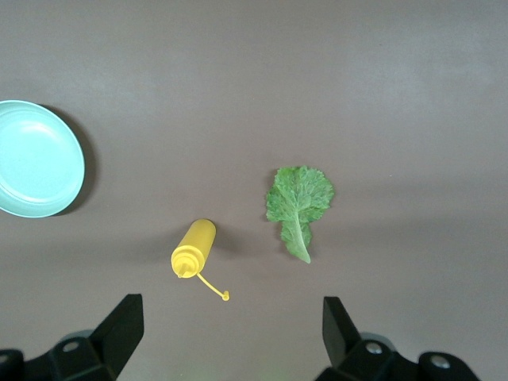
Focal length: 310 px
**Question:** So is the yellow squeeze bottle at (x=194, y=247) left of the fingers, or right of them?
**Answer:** Left, judging by the image.

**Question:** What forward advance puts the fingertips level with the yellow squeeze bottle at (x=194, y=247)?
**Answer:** The yellow squeeze bottle at (x=194, y=247) is 26.6cm ahead.

